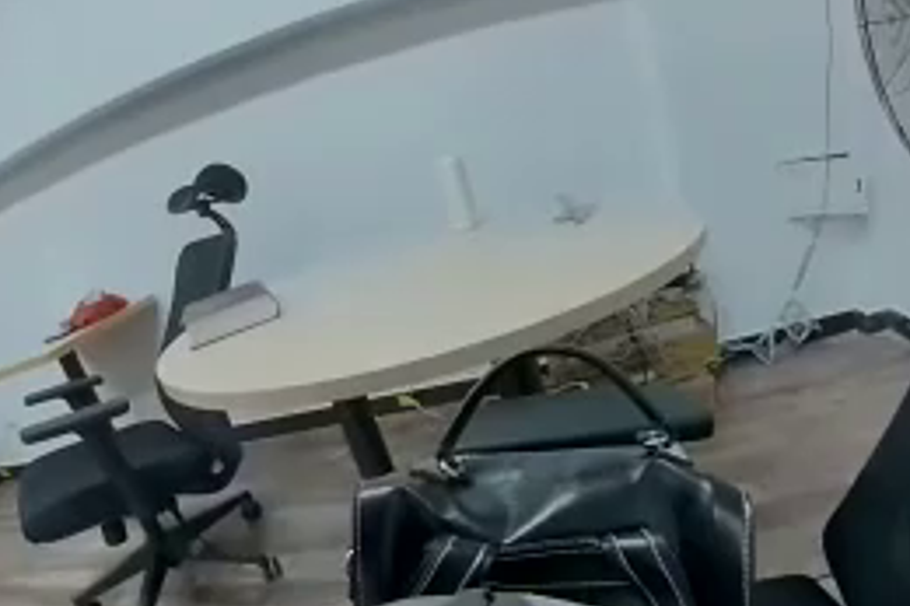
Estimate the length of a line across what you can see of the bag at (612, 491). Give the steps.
Physical size ≈ 19.1 cm
Opposite edges: (410, 473), (752, 504)
Size in the image = √((752 - 410)² + (504 - 473)²) = 343 px
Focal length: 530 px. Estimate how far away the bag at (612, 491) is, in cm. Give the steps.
Distance = focal length × physical size / size in the image = 530 × 19.1 / 343 = 29.5 cm
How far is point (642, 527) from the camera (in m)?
0.270
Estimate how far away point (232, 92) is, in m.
1.594
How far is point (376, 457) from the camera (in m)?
1.071
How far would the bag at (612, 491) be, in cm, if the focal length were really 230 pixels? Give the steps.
Distance = focal length × physical size / size in the image = 230 × 19.1 / 343 = 12.8 cm
